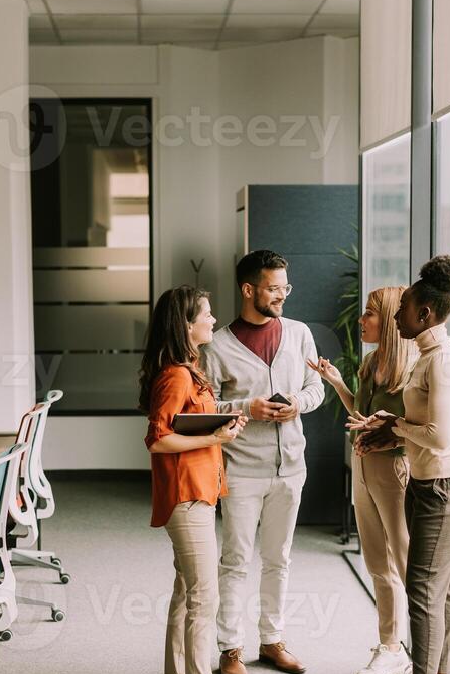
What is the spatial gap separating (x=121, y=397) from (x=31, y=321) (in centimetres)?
131

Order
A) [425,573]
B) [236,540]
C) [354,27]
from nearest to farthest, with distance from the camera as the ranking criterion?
1. [425,573]
2. [236,540]
3. [354,27]

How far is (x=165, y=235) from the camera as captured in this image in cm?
849

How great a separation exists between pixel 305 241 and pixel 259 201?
42 cm

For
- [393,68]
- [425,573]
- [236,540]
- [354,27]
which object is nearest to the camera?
[425,573]

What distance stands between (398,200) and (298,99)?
2.83 m

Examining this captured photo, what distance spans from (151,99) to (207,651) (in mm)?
5910

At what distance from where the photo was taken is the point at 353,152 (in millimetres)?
7940

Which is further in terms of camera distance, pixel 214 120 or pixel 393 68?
pixel 214 120

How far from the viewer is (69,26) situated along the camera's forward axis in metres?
7.73

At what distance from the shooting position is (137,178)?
866 centimetres

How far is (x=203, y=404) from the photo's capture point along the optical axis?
360 centimetres

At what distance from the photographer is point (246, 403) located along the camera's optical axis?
3.99 metres

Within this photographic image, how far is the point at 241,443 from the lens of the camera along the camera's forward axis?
4048 millimetres

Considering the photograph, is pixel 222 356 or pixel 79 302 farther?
pixel 79 302

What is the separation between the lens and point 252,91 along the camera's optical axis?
835 centimetres

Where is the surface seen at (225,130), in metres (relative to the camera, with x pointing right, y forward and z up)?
(0.00, 8.43, 1.74)

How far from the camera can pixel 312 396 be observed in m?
4.15

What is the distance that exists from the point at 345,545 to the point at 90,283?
3482 mm

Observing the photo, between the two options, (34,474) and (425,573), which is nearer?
(425,573)

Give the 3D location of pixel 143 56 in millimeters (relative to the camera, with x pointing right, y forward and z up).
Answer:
(-685, 8404, 2344)

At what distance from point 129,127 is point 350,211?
8.60ft

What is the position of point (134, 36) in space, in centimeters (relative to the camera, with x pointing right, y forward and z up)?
(-73, 811, 242)
